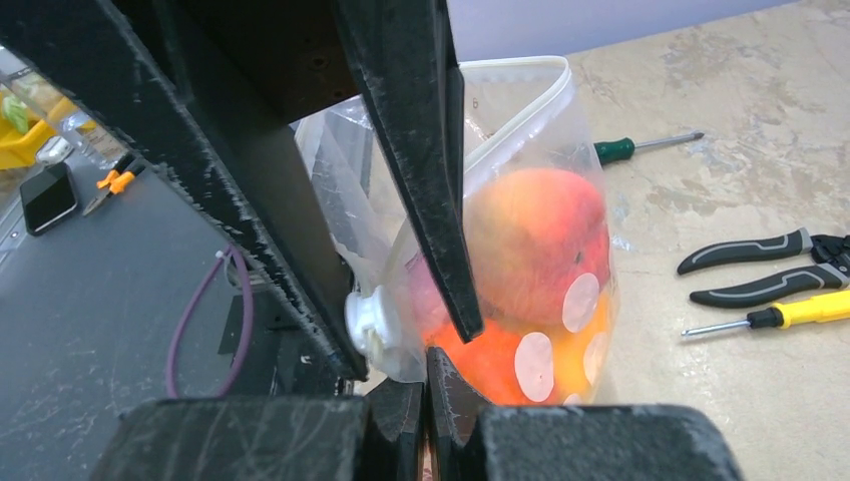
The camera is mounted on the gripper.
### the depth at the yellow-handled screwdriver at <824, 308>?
30.3 centimetres, roughly.

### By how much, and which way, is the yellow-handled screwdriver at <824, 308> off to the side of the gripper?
It's 28.0 centimetres right.

